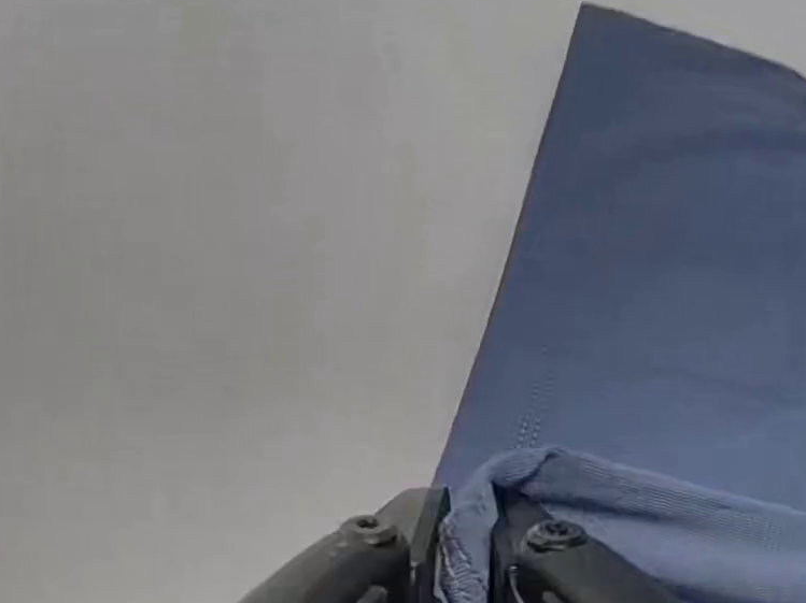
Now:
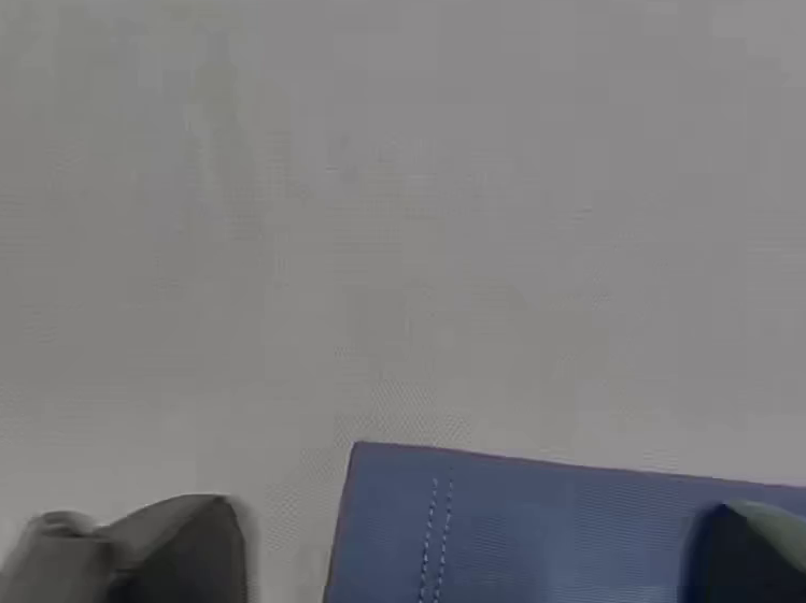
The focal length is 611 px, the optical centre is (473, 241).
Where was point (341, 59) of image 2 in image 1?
[458, 8]
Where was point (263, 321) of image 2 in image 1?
[414, 125]
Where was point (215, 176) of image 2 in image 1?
[379, 57]
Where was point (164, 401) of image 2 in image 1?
[347, 158]
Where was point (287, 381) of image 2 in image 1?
[430, 152]
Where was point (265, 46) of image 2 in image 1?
out of view
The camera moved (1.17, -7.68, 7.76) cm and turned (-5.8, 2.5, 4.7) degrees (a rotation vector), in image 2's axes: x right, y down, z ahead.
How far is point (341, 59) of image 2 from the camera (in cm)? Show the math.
Same point in image 1: (458, 8)
Lens distortion: too large to triangulate
Depth by eye ≈ 17.6 cm
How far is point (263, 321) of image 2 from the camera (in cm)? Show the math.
Same point in image 1: (414, 125)
Lens distortion: too large to triangulate
Depth by eye ≈ 12.6 cm
